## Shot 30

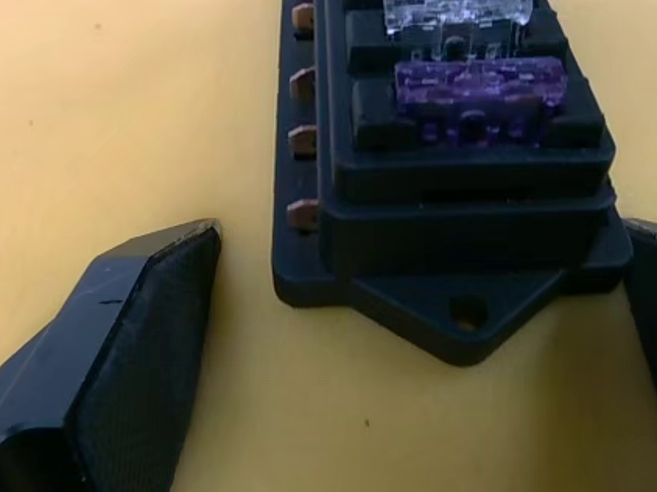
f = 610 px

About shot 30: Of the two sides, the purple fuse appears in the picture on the right.
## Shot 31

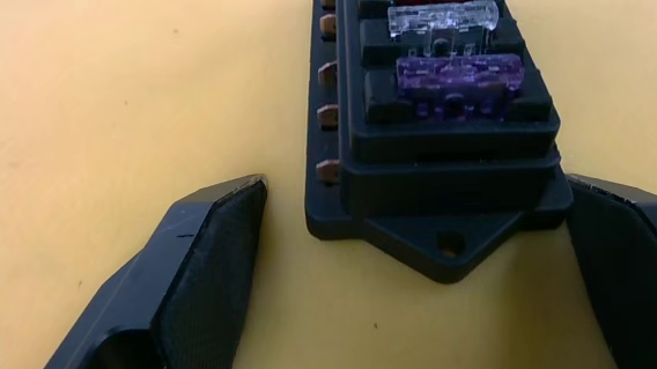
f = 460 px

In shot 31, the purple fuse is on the right.
